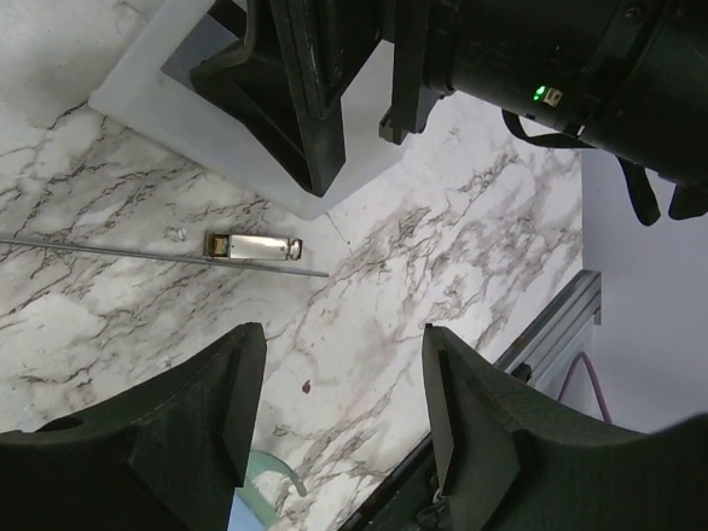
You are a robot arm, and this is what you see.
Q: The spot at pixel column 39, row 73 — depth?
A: approx. 195 millimeters
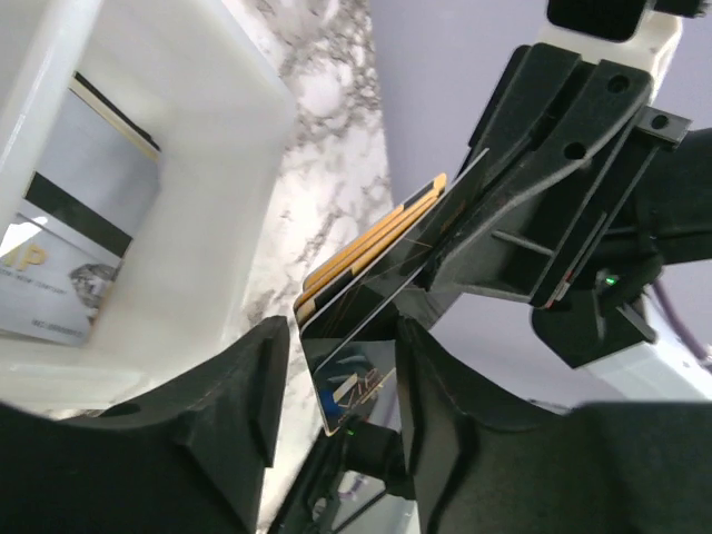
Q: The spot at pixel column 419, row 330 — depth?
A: approx. 125 millimeters
